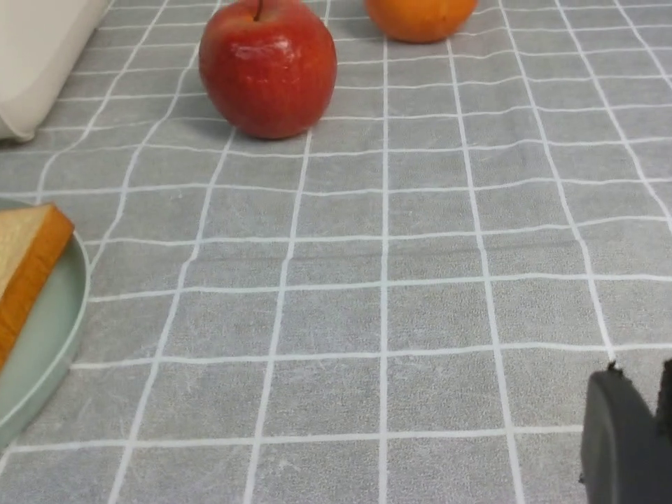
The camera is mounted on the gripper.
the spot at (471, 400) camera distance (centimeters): 24.3
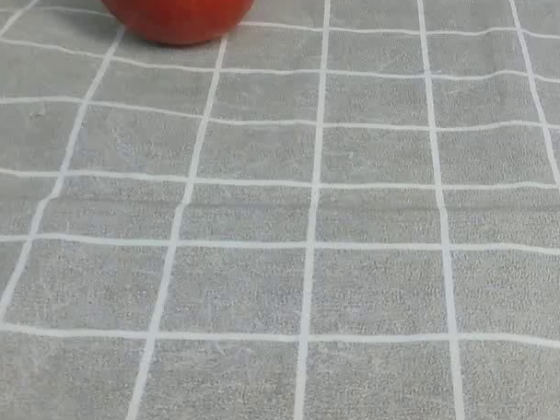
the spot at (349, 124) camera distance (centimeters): 34.8
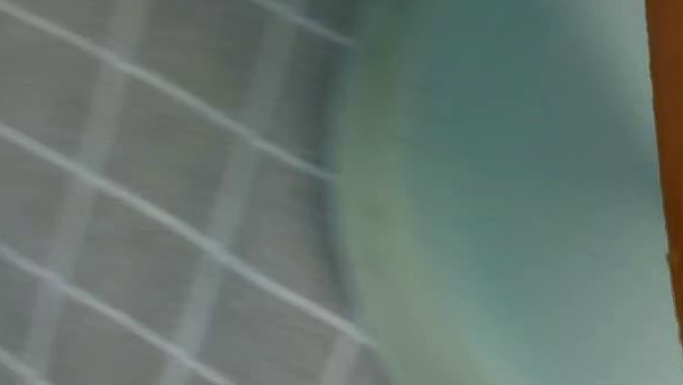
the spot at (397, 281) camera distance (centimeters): 29.0
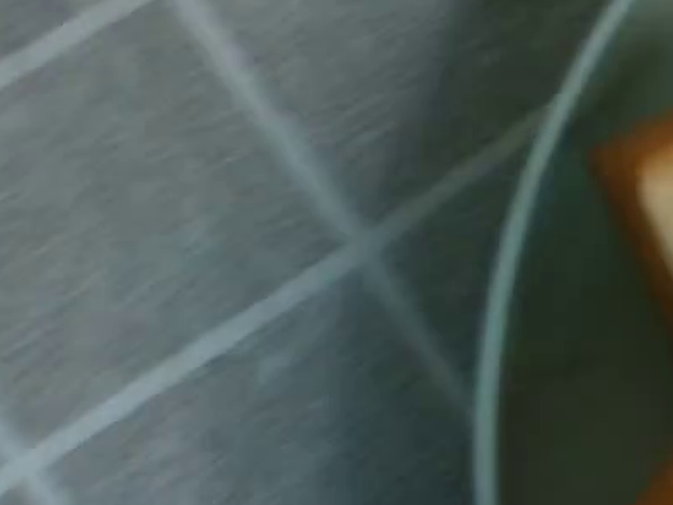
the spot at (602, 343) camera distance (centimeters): 19.8
